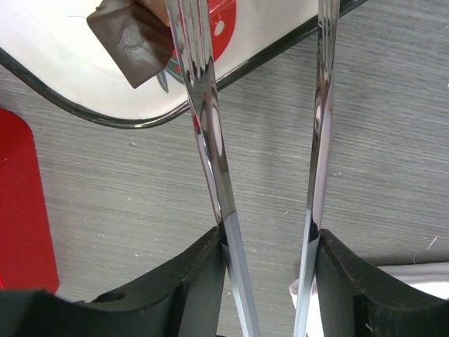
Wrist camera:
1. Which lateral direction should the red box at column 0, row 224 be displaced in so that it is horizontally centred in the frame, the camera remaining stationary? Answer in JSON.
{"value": "right"}
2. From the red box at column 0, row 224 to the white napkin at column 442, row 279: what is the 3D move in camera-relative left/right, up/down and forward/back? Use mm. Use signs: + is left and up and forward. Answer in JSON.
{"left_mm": -274, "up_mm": -45, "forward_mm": 53}
